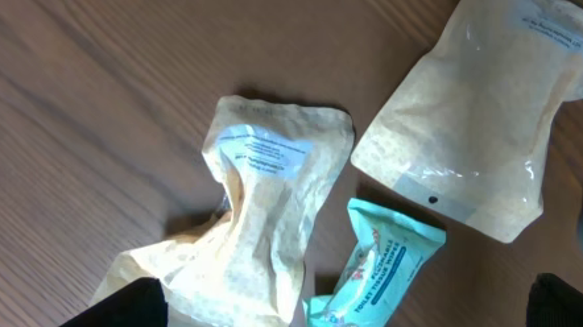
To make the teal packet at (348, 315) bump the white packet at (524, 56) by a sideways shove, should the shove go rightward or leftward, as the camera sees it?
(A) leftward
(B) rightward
B
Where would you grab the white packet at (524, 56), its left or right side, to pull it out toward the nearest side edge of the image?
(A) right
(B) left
A
